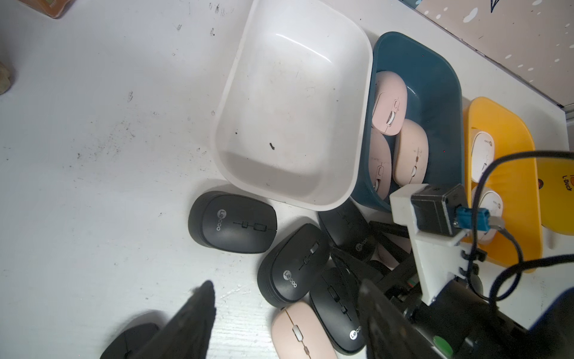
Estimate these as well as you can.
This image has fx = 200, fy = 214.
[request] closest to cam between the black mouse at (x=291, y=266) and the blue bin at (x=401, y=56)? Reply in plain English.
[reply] Between the black mouse at (x=291, y=266) and the blue bin at (x=401, y=56), the one more in the foreground is the black mouse.
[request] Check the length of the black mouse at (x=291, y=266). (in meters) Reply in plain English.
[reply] Measured end to end, the black mouse at (x=291, y=266) is approximately 0.098m.
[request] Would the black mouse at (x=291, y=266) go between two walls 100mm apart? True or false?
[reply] True.
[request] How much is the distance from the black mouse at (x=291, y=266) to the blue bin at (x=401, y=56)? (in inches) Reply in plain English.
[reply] The blue bin at (x=401, y=56) lies at a distance from the black mouse at (x=291, y=266) of about 13.0in.
